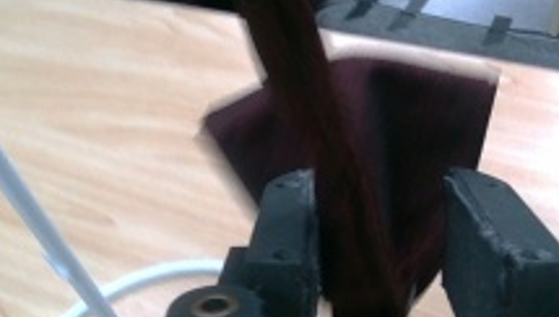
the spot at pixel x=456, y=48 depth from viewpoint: 1490 millimeters.
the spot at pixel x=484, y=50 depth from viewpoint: 1460 millimeters.
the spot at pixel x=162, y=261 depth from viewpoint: 270 millimeters.
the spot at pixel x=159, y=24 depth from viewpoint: 434 millimeters.
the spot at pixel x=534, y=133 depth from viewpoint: 284 millimeters.
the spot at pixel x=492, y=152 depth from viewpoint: 281 millimeters.
